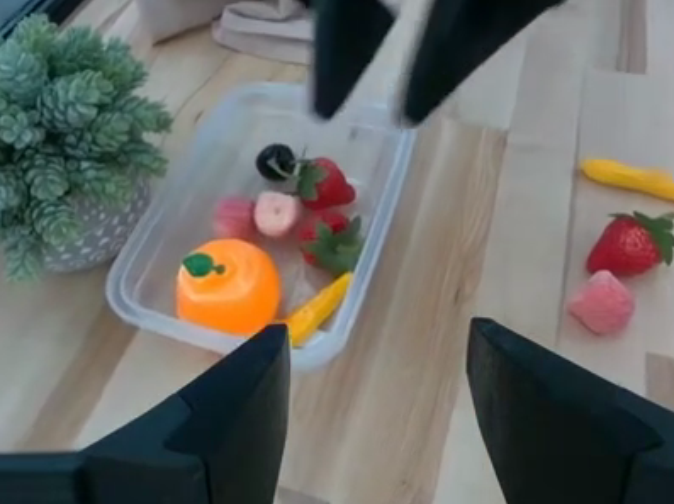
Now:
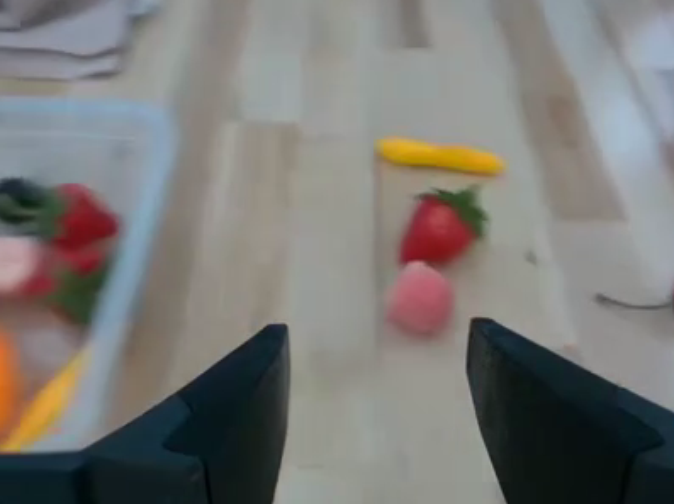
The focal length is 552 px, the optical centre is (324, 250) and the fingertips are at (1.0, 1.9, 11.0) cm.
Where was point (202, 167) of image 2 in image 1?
[425, 157]
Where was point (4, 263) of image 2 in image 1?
[275, 213]
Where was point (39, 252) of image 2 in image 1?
[297, 208]
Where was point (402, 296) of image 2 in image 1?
[587, 298]
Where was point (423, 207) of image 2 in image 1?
[617, 225]
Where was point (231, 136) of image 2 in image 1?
[448, 133]
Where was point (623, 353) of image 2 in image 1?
out of view
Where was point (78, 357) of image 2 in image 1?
[323, 293]
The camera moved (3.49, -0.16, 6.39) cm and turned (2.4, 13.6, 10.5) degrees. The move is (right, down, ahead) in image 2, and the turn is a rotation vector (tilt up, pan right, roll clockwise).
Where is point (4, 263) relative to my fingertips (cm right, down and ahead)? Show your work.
In image 1: (275, 213)
Lens distortion: small
Without the rotation = (275, 213) rotated by (-2.4, -13.6, -10.5) degrees = (134, 257)
Parallax in x = 134 - 4 = 130 px
Pixels from centre = 134 - 324 = -190 px
Depth = (focal length * move right - pixels from centre * move ahead) / parallax = (552 * 3.49 - (-190) * 6.39) / 130 = (1926.48 - (-1214.1)) / 130 = 3140.58 / 130 = 24.2 cm
Right of the camera: about -14.2 cm
Down from the camera: about 0.6 cm
From the fingertips = (right, down, depth) - fingertips = (-14.2, 0.6, 24.2) - (1.0, 1.9, 11.0) = (-15.2, -1.3, 13.2) cm
Between the fingers? no
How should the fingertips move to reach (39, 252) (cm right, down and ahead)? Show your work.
In image 1: (297, 208)
Lens distortion: small
Without the rotation = (297, 208) rotated by (-2.4, -13.6, -10.5) degrees = (157, 248)
Parallax in x = 157 - 39 = 118 px
Pixels from centre = 157 - 324 = -167 px
Depth = (focal length * move right - pixels from centre * move ahead) / parallax = (552 * 3.49 - (-167) * 6.39) / 118 = (1926.48 - (-1067.13)) / 118 = 2993.61 / 118 = 25.4 cm
Right of the camera = (x - centre x) * depth / focal length = (39 - 324) * 25.4 / 552 = -13.1 cm
Down from the camera = (y - centre y) * depth / focal length = (252 - 250) * 25.4 / 552 = 0.1 cm
From the fingertips = (right, down, depth) - fingertips = (-13.1, 0.1, 25.4) - (1.0, 1.9, 11.0) = (-14.1, -1.8, 14.4) cm
Between the fingers? no
